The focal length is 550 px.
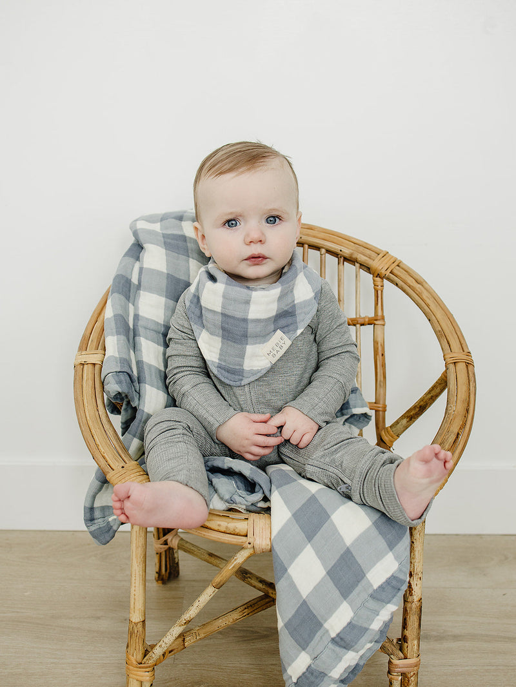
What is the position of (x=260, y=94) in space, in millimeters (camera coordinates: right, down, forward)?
(5, -559, 1243)

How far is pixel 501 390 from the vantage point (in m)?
1.38

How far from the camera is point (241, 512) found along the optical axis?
84 cm

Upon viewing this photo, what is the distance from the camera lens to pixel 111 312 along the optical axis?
39.6 inches

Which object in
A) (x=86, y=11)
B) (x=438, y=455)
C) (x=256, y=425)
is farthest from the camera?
(x=86, y=11)

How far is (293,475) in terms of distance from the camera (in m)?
0.86

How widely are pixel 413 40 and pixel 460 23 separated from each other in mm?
109

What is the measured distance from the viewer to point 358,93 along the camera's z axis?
1.25m

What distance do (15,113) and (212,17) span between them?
1.60 ft

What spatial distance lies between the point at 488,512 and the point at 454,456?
0.69 meters

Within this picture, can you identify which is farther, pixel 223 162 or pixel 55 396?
pixel 55 396

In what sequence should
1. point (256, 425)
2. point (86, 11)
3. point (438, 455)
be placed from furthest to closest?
point (86, 11)
point (256, 425)
point (438, 455)

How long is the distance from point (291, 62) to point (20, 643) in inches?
51.7

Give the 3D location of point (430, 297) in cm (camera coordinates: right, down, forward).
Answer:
(33, -9, 107)

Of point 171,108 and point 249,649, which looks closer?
point 249,649

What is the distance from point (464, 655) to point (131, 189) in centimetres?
118

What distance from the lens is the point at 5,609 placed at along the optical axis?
3.72 ft

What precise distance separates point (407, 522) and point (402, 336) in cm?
67

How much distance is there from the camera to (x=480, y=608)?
115 cm

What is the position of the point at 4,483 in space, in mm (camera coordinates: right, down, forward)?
(-640, 353, 1401)

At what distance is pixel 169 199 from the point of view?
50.6 inches

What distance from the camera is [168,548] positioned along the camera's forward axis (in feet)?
3.96
